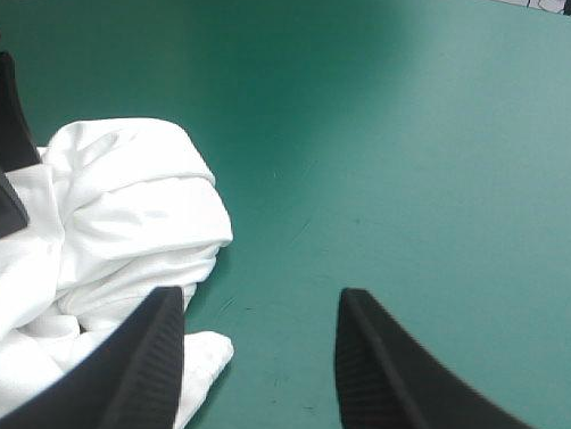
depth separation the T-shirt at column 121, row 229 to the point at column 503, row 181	11.9 cm.
